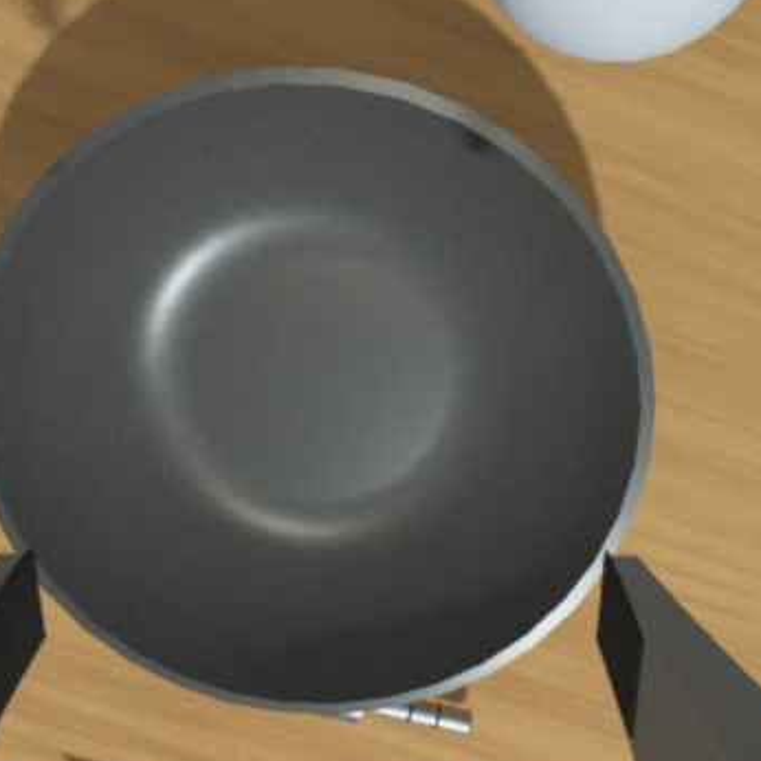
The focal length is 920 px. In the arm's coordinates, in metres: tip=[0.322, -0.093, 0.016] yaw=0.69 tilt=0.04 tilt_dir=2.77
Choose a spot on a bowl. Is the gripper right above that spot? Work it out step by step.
Bowl: pixel (309, 390)
Spot straight below the gripper: (360, 360)
Gap right in the picture ≈ -0.013 m
Gap up in the picture ≈ -0.008 m
Picture right, in the arm's axes = (cos(yaw), sin(yaw)) = (cos(0.69), sin(0.69)) = (0.771, 0.637)
Picture up, in the arm's axes = (-sin(yaw), cos(yaw)) = (-0.637, 0.771)
Move = gap right * picture right + gap up * picture up = -0.013 * (0.771, 0.637) + (-0.008) * (-0.637, 0.771) = (-0.005, -0.014) m
Target = tip + move = (0.322, -0.093) + (-0.005, -0.014) = (0.317, -0.107) m
Distance to move = sqrt((-0.005)^2 + (-0.014)^2) = 0.015 m
Lined up (within 0.02 m)? 0.015 < 0.02, so yes
